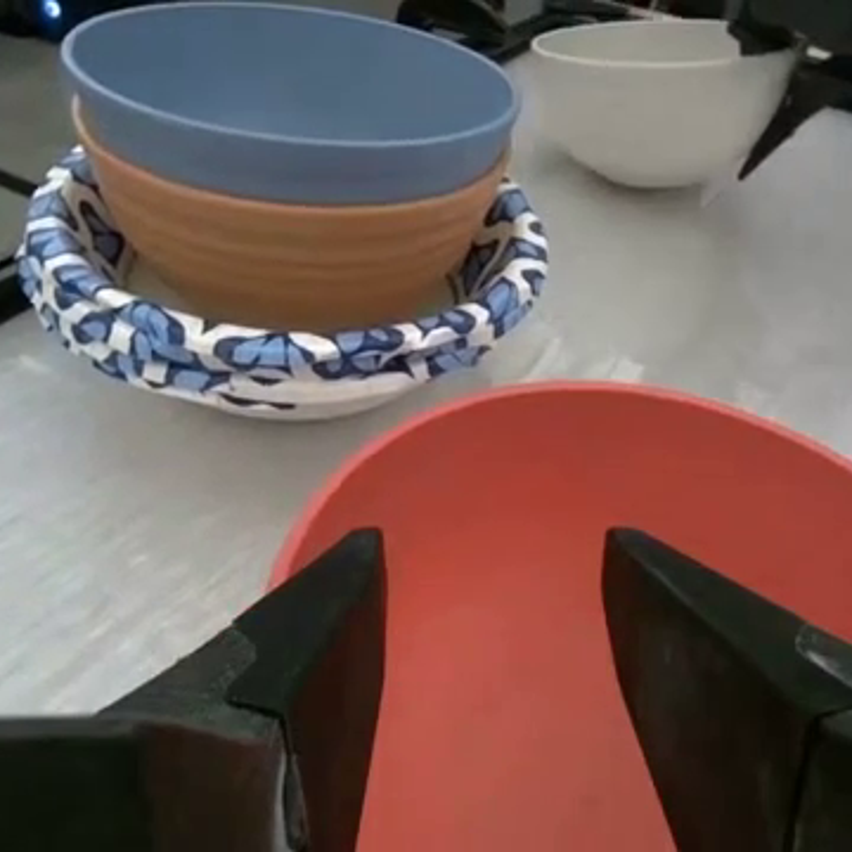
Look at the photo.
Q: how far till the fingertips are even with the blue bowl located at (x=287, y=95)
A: ~254 mm
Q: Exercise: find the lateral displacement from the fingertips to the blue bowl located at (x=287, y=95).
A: left 68 mm
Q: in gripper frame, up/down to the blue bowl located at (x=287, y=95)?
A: up 77 mm
